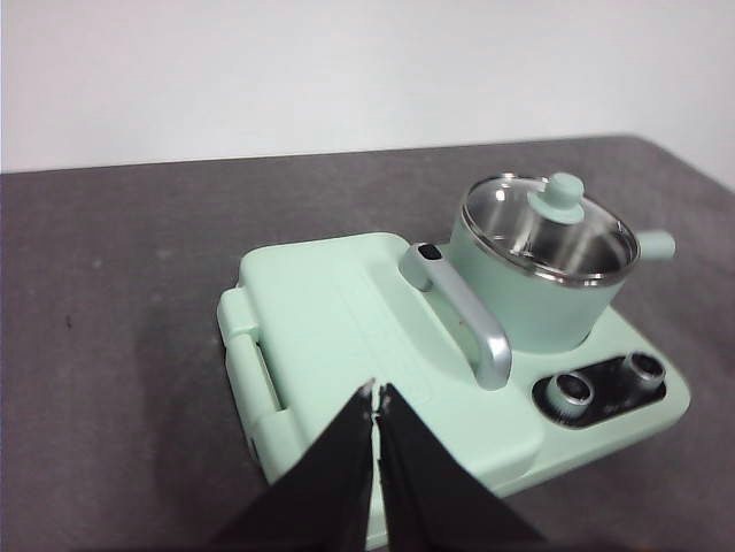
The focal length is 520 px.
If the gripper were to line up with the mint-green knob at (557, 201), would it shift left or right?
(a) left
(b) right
b
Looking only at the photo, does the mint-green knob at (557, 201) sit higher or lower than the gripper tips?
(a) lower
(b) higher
b
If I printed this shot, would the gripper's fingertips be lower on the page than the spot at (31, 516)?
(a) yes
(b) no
b
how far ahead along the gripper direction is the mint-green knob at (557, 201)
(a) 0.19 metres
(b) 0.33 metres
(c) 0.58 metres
b
